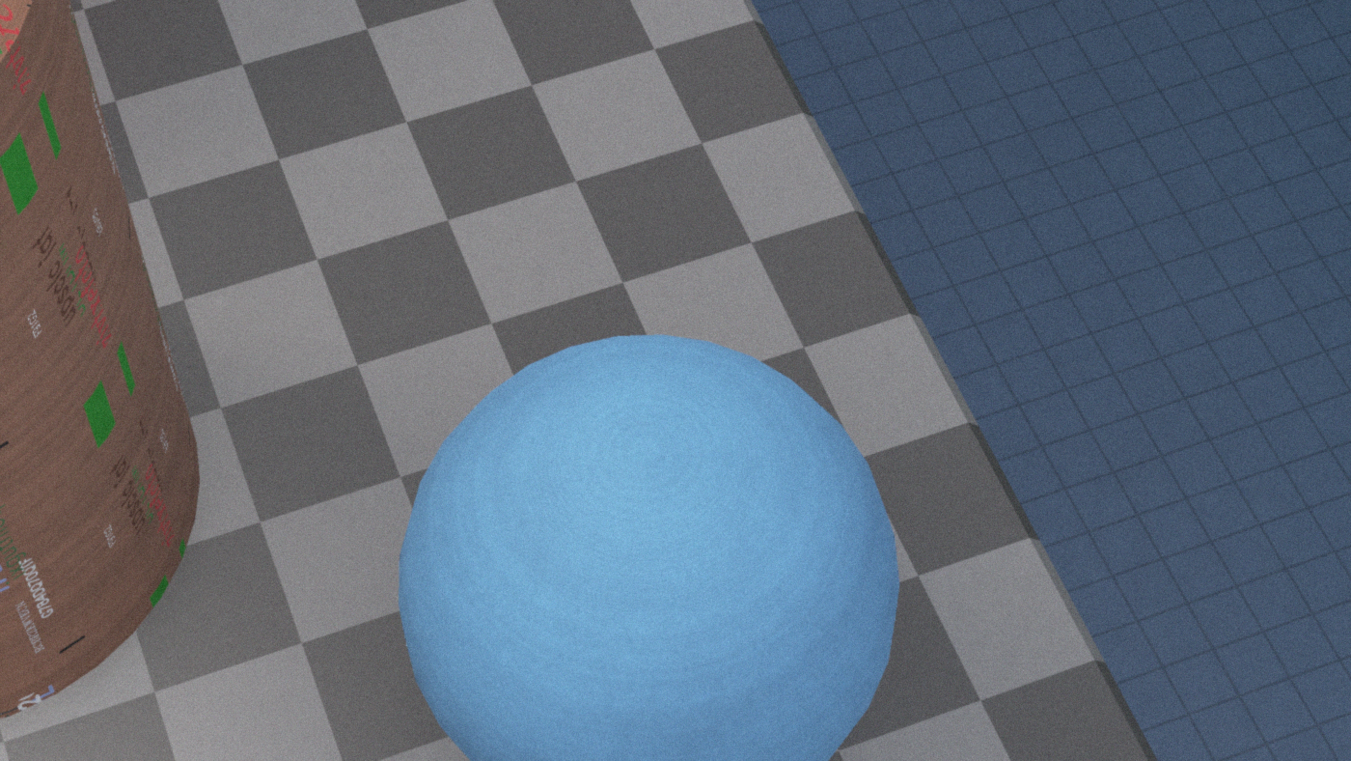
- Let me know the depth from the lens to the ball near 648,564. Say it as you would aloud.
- thirty-two centimetres
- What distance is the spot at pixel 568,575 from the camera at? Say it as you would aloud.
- thirty-two centimetres
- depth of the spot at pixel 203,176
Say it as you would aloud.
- forty-four centimetres
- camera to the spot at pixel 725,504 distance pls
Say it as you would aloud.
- thirty-three centimetres
